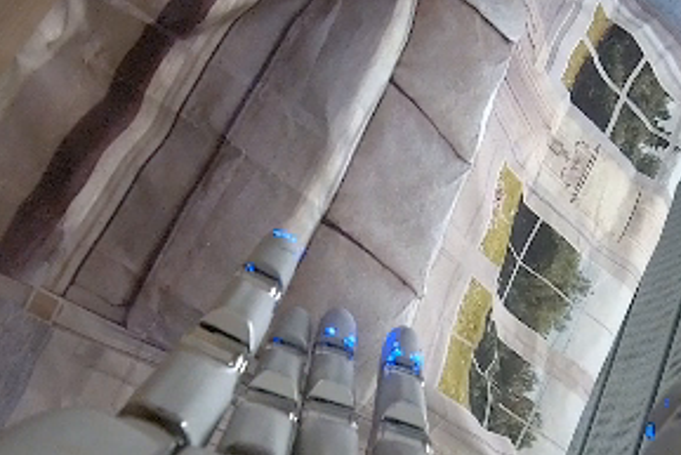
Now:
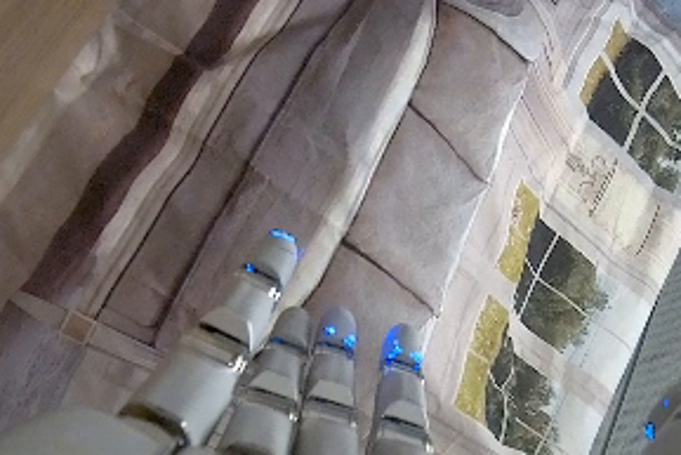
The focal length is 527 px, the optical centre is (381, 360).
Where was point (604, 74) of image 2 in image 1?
[586, 58]
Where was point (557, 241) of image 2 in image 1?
[540, 225]
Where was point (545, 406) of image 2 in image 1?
[528, 392]
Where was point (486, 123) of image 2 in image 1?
[469, 103]
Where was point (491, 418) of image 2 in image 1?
[474, 403]
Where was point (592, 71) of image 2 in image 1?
[574, 55]
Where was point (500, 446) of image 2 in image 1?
[485, 432]
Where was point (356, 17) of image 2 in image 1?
out of view
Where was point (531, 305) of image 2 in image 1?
[514, 290]
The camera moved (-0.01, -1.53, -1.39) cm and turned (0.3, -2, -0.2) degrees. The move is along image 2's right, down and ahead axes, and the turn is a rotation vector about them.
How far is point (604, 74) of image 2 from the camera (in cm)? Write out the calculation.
Match in image 1: (586, 58)
Lens distortion: small, but non-square pixels can throw off triangulation
Estimated depth ≈ 85.5 cm
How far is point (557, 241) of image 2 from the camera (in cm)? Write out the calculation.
Match in image 1: (540, 225)
Lens distortion: small, but non-square pixels can throw off triangulation
Estimated depth ≈ 82.4 cm
